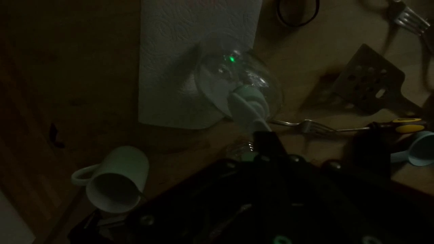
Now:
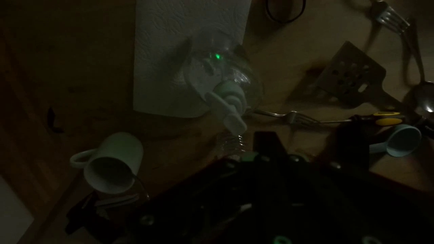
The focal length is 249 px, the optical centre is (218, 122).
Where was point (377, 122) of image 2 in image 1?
[397, 129]
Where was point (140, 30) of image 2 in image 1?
[146, 38]
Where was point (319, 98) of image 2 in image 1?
[335, 105]
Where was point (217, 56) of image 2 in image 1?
[232, 59]
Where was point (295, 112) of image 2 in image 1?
[310, 121]
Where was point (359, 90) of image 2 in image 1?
[377, 95]
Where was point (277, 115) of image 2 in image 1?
[290, 124]
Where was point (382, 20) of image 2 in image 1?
[400, 21]
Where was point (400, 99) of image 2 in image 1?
[421, 105]
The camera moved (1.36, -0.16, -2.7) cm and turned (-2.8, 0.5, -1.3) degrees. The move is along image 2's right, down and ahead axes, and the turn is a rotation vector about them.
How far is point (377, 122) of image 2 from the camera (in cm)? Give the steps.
Match in image 1: (397, 129)
Lens distortion: small
Corrected for the turn = (397, 129) rotated by (2.8, -0.5, 1.3) degrees = (394, 121)
Shift in x = 394 - 377 = 17 px
Pixels from centre = 394 - 218 = 176 px
Depth = (focal length * move right - pixels from centre * move ahead) / shift = (249 * 1.36 - 176 * (-2.7)) / 17 = (338.64 - (-475.2)) / 17 = 813.84 / 17 = 47.9 cm
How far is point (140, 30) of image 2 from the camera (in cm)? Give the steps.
Match in image 1: (146, 38)
Lens distortion: small
Corrected for the turn = (146, 38) rotated by (2.8, -0.5, 1.3) degrees = (144, 22)
Shift in y = 22 - 30 = -8 px, too small to triangulate
Estimated depth ~ 39.6 cm
